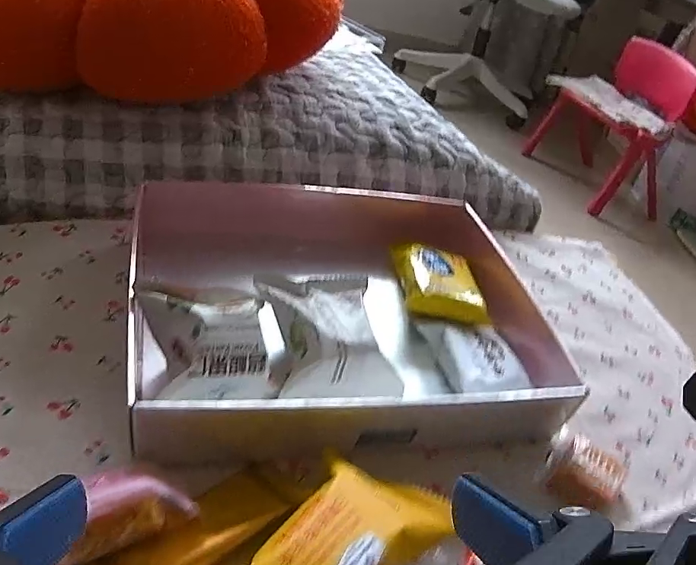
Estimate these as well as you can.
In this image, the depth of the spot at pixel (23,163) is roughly 0.358 meters.
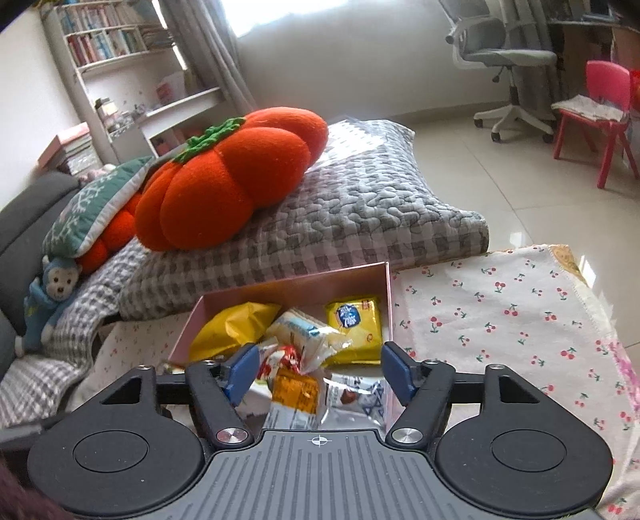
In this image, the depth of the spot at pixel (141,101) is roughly 1.501 meters.
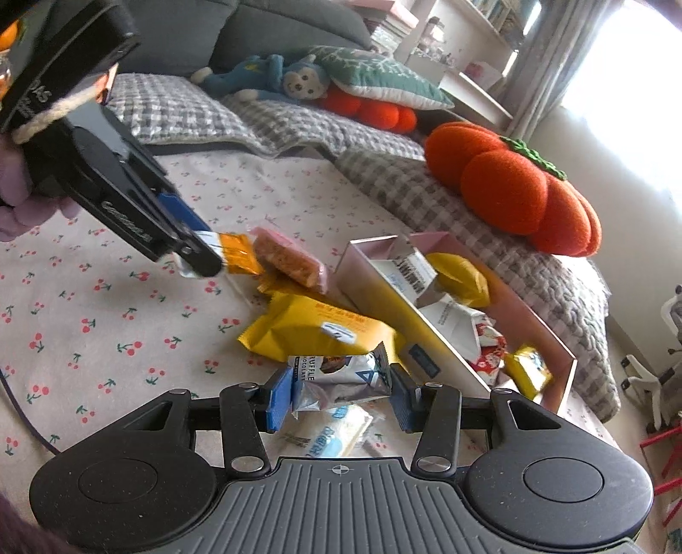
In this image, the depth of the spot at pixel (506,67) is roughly 1.654 meters.
